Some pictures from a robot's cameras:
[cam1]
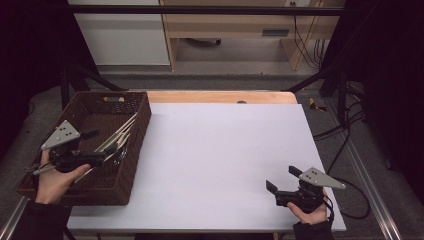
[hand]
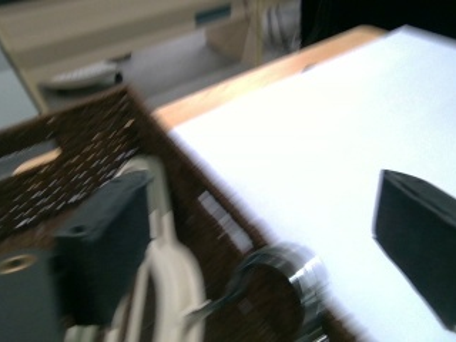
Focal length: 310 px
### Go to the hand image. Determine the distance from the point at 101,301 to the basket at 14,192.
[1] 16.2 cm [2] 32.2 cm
2

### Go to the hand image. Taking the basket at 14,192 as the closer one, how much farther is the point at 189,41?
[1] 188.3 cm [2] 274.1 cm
1

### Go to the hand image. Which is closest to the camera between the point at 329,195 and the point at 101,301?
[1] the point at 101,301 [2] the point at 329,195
1

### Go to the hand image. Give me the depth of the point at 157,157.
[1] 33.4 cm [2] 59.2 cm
1

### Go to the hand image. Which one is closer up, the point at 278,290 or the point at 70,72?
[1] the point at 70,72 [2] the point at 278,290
2

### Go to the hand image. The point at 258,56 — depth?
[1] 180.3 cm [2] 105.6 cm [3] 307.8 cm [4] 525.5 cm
1

